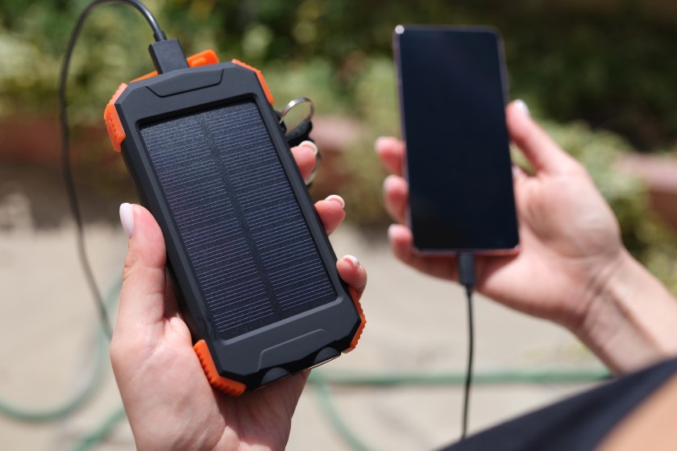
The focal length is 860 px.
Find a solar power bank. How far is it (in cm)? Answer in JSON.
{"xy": [234, 222], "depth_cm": 42.2}
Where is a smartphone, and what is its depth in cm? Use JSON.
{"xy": [456, 139], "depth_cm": 54.6}
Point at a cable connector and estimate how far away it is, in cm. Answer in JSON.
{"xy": [467, 271], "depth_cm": 52.3}
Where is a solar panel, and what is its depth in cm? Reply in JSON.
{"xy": [237, 217], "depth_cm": 42.3}
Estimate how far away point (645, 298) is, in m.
0.526
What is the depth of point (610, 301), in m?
0.530
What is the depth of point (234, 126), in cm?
43.3
